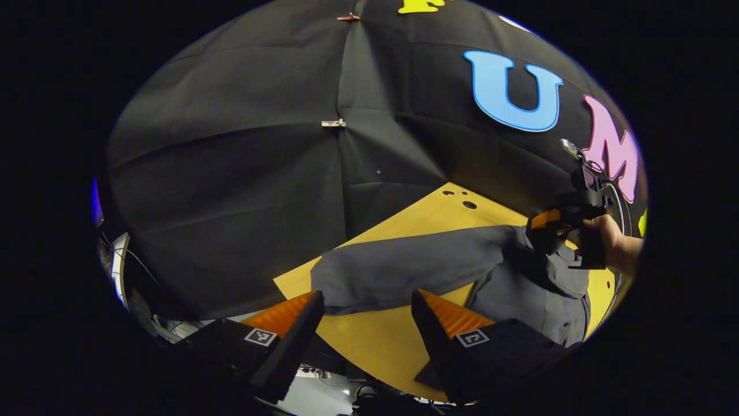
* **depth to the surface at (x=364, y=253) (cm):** 36.0
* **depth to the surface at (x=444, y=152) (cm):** 65.0
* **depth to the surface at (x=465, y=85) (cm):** 40.3
